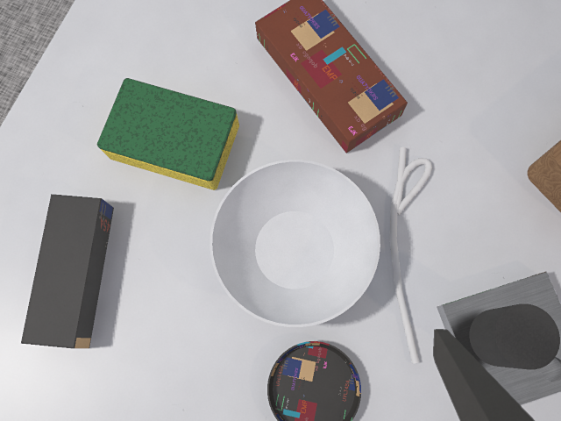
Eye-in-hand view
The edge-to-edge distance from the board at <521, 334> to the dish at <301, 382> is 77 mm.
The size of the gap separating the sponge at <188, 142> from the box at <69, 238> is 39 mm.
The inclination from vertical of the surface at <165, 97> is 90 deg.
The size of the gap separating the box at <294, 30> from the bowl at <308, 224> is 35 mm.
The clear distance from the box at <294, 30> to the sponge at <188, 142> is 60 mm.
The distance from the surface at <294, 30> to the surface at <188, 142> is 134 mm.
